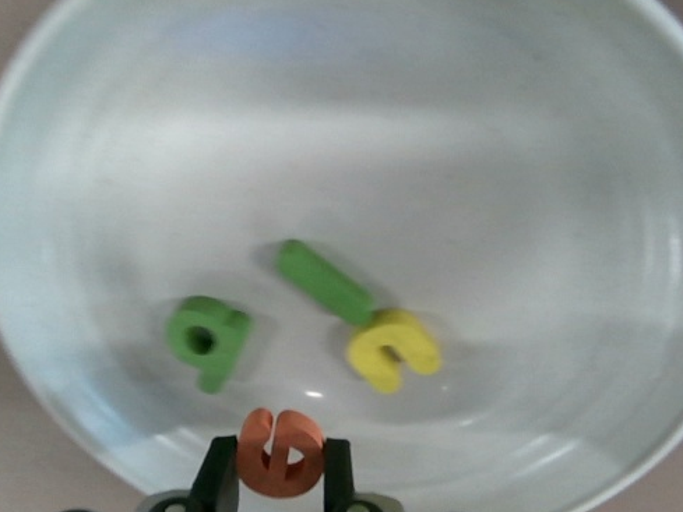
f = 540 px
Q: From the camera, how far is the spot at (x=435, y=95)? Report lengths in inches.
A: 5 inches
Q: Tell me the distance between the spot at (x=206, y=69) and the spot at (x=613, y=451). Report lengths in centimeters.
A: 16 centimeters
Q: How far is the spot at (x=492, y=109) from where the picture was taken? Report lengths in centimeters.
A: 13 centimeters
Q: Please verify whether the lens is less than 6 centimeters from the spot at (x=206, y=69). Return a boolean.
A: false
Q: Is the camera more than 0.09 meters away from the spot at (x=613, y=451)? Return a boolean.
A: true
